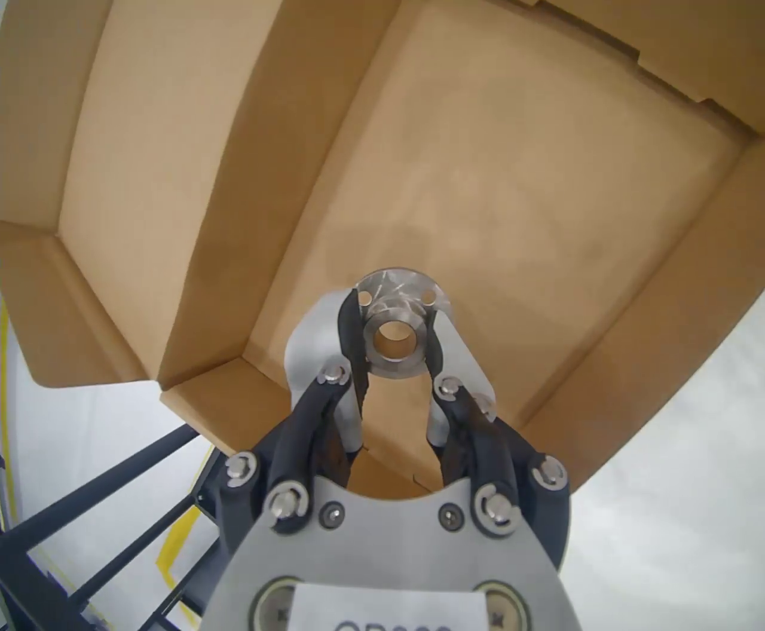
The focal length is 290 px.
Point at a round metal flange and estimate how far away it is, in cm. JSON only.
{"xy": [397, 294], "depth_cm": 13.4}
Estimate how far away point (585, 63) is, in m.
0.135
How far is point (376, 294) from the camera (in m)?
0.135
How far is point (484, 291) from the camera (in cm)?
17.4
